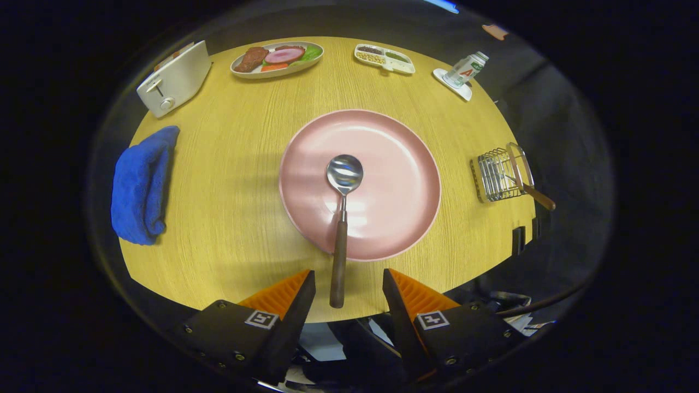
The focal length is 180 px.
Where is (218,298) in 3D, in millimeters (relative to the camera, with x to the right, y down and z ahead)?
(-176, 142, 148)

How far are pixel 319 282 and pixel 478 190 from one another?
0.329m

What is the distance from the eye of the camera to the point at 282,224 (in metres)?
0.193

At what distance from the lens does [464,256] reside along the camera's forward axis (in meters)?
0.252

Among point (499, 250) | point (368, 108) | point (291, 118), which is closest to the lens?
point (291, 118)

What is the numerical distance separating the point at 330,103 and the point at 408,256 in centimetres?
28.7

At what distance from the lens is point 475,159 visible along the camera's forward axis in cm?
29.3

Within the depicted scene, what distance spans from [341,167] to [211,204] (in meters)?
0.173

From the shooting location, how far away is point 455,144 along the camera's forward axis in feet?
0.966

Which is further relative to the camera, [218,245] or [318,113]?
[318,113]

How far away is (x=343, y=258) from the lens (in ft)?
0.556

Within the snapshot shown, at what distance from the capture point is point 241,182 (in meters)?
0.188

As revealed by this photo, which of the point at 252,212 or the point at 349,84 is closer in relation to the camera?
the point at 252,212

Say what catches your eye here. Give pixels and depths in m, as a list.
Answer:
- plate (394,180): 0.233 m

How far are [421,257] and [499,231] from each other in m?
0.228

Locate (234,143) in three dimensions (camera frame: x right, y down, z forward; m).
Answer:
(-0.163, -0.095, 0.193)

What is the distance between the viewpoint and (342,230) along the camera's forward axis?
0.610 ft

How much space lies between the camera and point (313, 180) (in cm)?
20.4
